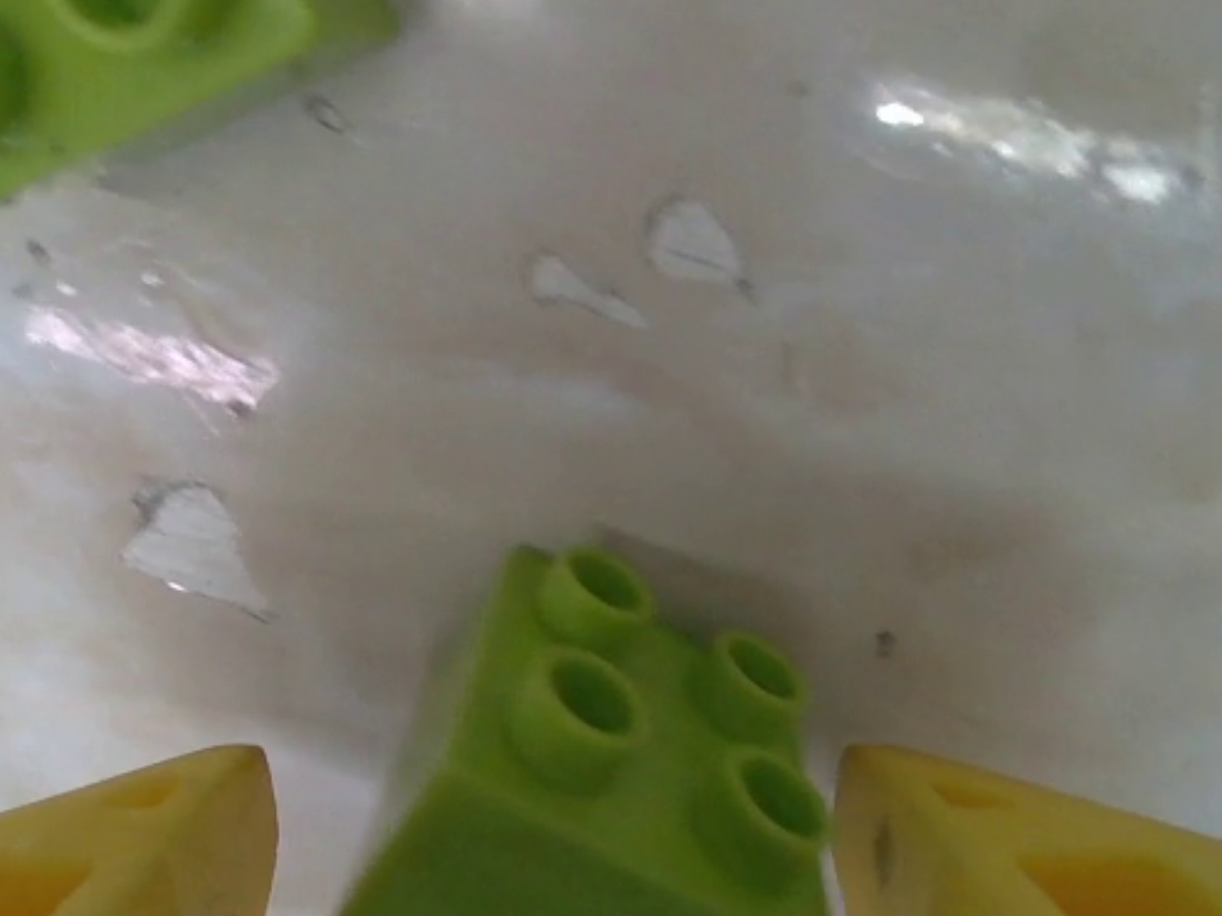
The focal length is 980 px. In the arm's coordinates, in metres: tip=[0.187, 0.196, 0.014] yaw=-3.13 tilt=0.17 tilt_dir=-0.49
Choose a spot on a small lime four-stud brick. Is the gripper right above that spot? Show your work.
Small lime four-stud brick: pixel (611, 816)
Going straight down, the gripper lands at: (555, 794)
Gap right in the picture ≈ 0.007 m
Gap up in the picture ≈ 0.015 m (as if seen from straight overhead; perspective puts the point's pixel below the landing spot)
Picture right, in the arm's axes = (cos(yaw), sin(yaw)) = (cos(-3.13), sin(-3.13)) = (-1.000, -0.012)
Picture up, in the arm's axes = (-sin(yaw), cos(yaw)) = (0.012, -1.000)
Move = gap right × picture right + gap up × picture up = 0.007 × (-1.000, -0.012) + 0.015 × (0.012, -1.000) = (-0.007, -0.015) m
Goal = tip + move = (0.187, 0.196) + (-0.007, -0.015) = (0.180, 0.181) m
Distance to move = √((-0.007)² + (-0.015)²) = 0.017 m
Lined up (within 0.02 m)? 0.017 < 0.02, so yes
